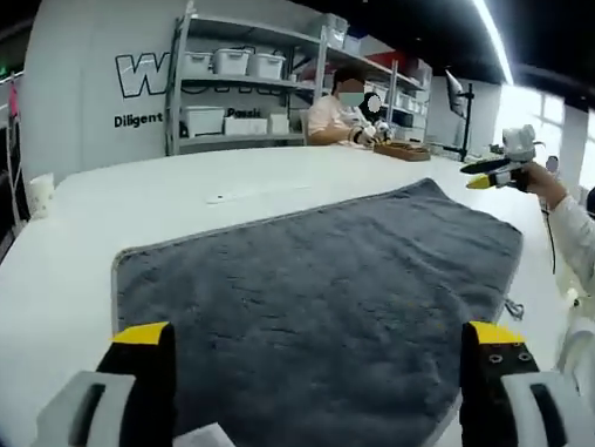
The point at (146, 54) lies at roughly 1.72m from the camera.
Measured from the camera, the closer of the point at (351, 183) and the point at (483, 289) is the point at (483, 289).
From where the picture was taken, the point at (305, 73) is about 2.70m away.
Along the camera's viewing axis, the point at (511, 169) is 0.34m out.
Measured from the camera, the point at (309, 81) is 2.72m away.
